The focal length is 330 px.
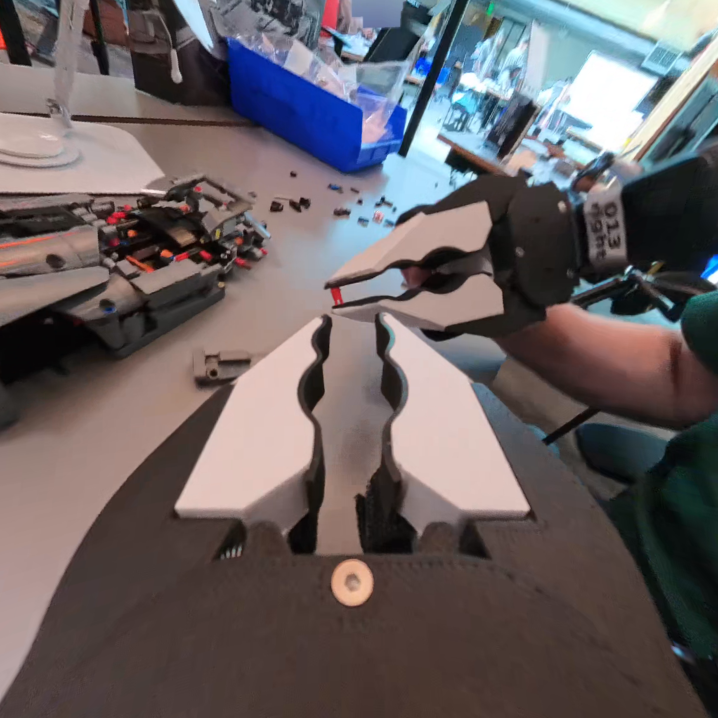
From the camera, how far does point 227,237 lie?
30.8 cm

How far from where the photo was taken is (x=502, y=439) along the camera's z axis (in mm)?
78

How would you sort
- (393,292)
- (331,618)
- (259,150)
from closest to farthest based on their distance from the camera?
(331,618)
(393,292)
(259,150)

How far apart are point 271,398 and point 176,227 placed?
0.247 meters

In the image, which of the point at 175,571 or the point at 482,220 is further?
the point at 482,220

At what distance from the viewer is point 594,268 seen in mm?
201

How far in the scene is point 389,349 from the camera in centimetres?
10.8

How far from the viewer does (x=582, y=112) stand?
449.7 centimetres

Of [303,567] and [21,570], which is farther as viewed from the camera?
[21,570]

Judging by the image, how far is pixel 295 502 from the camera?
71 millimetres

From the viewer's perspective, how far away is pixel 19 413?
18.0 cm

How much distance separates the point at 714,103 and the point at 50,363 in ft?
6.892

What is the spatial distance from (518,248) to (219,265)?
0.218m

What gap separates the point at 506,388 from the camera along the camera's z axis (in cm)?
159.4

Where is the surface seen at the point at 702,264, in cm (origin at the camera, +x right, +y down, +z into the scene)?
(16.3, -4.5, 15.9)

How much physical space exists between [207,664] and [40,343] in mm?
224

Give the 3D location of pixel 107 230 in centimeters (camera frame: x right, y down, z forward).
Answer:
(-16.2, -8.4, 21.1)

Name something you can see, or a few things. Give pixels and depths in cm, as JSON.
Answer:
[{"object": "white sticker", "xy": [605, 230], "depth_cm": 18.5}]
